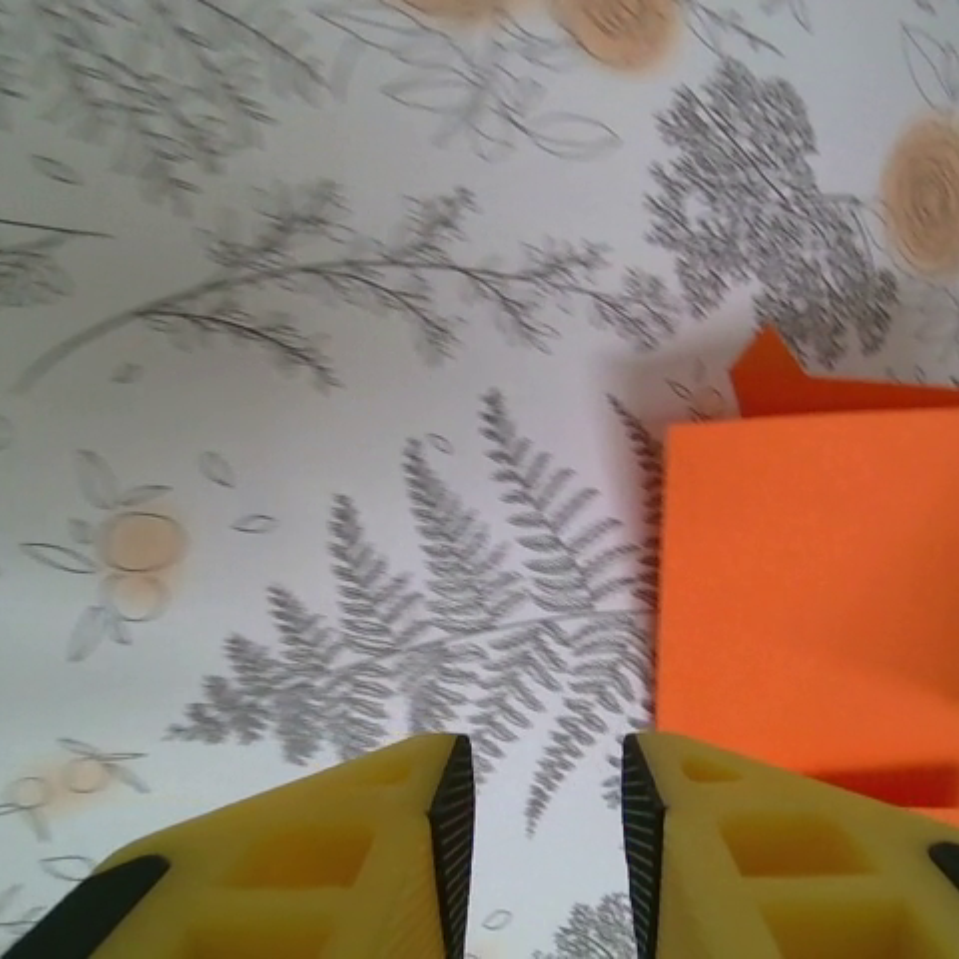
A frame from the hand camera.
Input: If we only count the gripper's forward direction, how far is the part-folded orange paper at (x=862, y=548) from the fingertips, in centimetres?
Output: 8.1 centimetres.
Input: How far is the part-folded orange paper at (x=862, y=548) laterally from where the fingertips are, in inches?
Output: Right by 2.8 inches.
